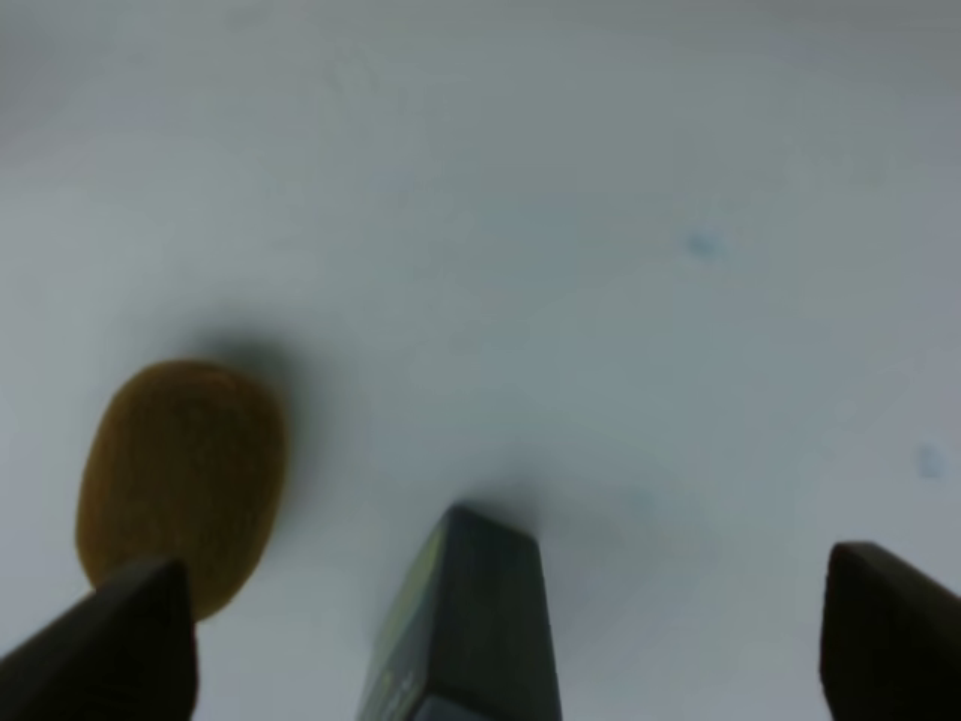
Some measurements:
How do I get my jaws over to the dark green bottle? Need all three directions. In centimeters, please. Return JSON. Positive means right and down and forward.
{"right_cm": -0.4, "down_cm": 7.0, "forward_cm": 8.5}
Could you work out how far sideways the hand must move to line up with the brown kiwi (centimeters)? Return JSON. Positive means right.
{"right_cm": -7.8}
Checking: how far is the brown kiwi from my camera right now (centimeters)? Return JSON.
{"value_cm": 23.8}
